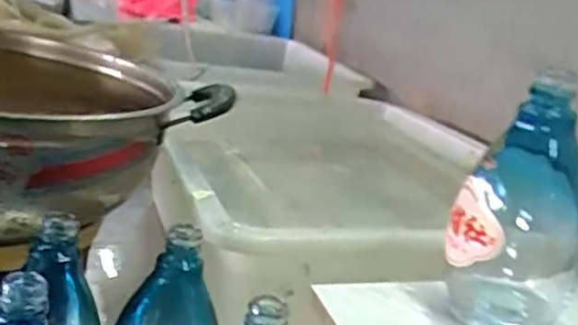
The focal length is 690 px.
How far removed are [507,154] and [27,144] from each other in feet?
1.00

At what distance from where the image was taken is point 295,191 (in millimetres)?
790

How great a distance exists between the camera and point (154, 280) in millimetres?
444

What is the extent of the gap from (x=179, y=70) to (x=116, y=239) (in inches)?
12.59

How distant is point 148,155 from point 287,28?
1.73 m

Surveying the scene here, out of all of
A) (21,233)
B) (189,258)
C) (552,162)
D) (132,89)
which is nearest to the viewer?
(552,162)

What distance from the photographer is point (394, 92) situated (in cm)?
132.1

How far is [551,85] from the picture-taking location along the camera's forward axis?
0.37 m

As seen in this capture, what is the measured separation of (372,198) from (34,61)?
0.44 metres

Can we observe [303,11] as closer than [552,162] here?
No

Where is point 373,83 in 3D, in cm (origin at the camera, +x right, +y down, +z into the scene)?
(15.9, -14.9, 131.7)

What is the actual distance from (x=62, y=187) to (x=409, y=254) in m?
0.25

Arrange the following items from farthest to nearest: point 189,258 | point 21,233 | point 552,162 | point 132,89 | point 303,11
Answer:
point 303,11 → point 132,89 → point 21,233 → point 189,258 → point 552,162

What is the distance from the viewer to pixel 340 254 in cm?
49.5

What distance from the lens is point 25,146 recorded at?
0.46 metres

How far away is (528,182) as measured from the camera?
0.39 meters

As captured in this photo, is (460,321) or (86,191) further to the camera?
(86,191)

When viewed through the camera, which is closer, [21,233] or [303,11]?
[21,233]

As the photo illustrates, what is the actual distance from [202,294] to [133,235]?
466 mm

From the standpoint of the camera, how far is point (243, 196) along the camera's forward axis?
0.74m

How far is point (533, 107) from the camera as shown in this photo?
38.0 cm

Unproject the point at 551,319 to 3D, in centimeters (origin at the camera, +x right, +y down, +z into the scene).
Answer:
(15.1, 9.1, 40.0)

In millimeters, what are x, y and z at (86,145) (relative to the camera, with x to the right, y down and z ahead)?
(-144, -12, 493)
